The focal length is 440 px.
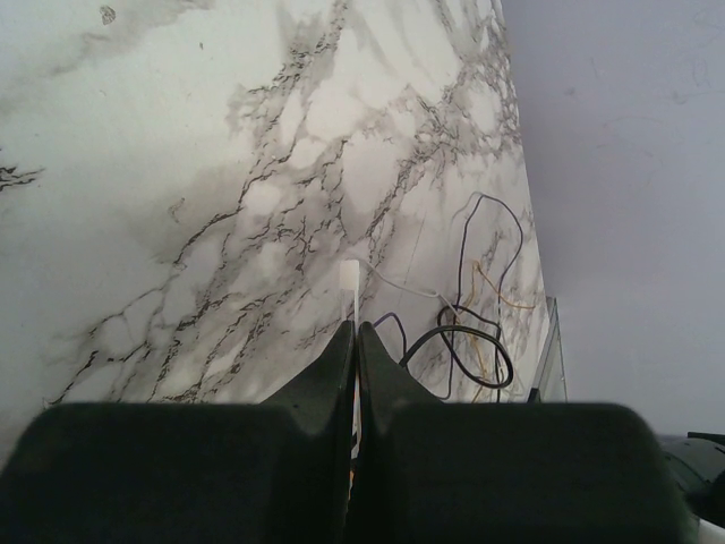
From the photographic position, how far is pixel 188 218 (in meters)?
0.152

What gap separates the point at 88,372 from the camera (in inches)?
4.85

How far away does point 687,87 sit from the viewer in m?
0.536

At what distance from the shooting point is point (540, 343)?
61.5cm

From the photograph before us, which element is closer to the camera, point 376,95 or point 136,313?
point 136,313

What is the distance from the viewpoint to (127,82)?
0.446 feet

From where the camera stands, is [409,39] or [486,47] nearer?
[409,39]

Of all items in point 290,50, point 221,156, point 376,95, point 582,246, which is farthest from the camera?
point 582,246

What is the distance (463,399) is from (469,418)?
0.346m

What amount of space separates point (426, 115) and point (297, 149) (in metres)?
0.157

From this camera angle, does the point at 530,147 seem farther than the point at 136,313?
Yes

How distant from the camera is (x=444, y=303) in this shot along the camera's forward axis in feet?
1.103

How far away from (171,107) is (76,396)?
0.095 m

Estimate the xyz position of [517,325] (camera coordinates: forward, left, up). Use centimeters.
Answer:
(50.9, -17.8, -6.0)

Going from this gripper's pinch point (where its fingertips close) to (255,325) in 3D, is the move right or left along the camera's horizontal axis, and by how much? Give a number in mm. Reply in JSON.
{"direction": "left", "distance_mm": 36}

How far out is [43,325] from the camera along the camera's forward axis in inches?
4.50

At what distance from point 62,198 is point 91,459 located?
0.113 meters

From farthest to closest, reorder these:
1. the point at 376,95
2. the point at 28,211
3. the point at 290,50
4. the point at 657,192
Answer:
the point at 657,192 → the point at 376,95 → the point at 290,50 → the point at 28,211

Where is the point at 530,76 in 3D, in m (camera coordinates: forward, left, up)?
(0.601, -0.230, 0.269)

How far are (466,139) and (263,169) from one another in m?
0.261

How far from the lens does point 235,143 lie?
17.1 cm

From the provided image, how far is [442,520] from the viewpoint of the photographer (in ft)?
0.094

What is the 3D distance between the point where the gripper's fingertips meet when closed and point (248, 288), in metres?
0.047

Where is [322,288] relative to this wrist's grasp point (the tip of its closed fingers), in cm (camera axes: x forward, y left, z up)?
(6.3, 1.3, 1.1)

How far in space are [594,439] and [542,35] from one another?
67.0 cm

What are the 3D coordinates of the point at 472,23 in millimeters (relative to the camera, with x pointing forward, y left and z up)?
(429, -108, 244)

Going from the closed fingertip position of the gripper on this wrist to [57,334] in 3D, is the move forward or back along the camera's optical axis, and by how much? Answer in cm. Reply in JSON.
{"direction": "back", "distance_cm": 3.3}
